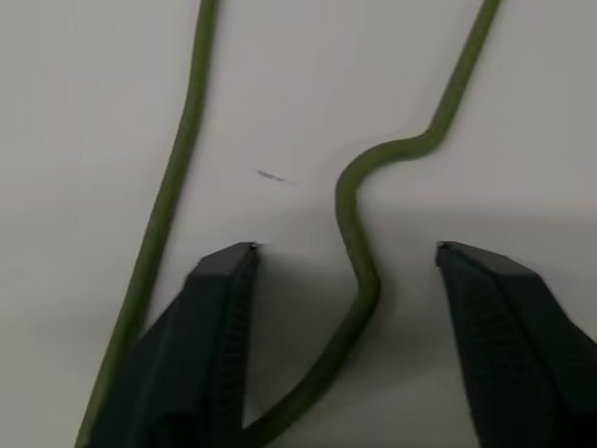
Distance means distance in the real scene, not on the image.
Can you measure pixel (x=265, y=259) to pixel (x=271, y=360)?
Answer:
Just about 2.0 centimeters.
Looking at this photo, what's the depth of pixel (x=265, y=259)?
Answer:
10.3 centimeters from the camera.
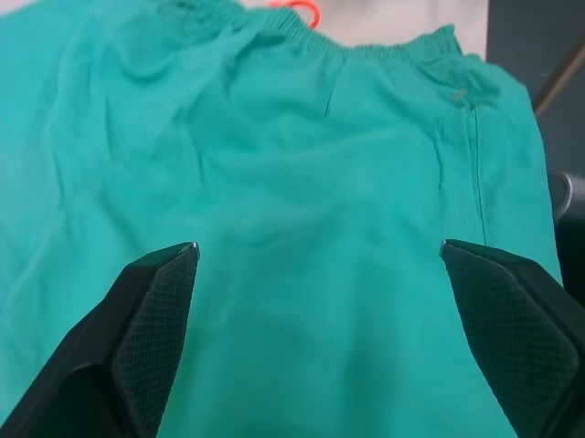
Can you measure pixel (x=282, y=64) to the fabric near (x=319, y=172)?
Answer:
Just about 9.5 centimeters.
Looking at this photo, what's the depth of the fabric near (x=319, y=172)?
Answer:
20.4 centimeters from the camera.
